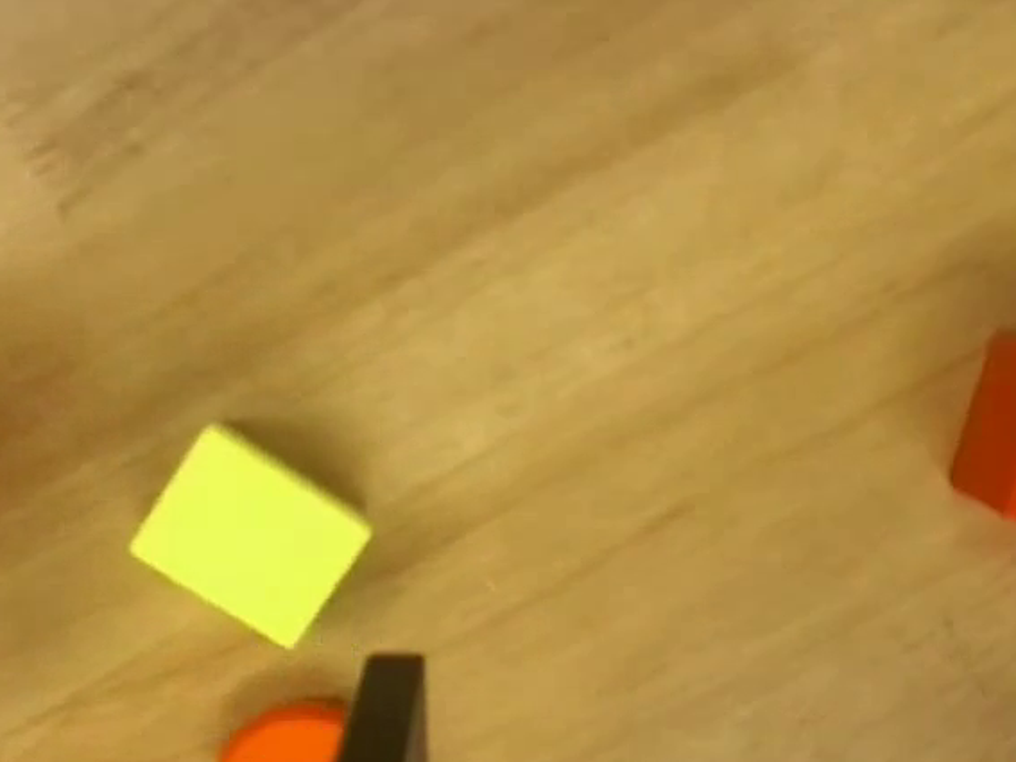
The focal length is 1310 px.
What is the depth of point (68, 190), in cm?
24.2
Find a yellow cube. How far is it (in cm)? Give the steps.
Location: (248, 536)
Edge pixels: (169, 485), (332, 589)
Span in the image = sqrt((332 - 169)^2 + (589 - 485)^2) = 193 px
Real span: about 3.4 cm
Distance = focal length * real span / span in the image = 1310 * 3.4 / 193 = 23.1 cm
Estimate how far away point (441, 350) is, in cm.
25.3
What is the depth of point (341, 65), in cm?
23.9
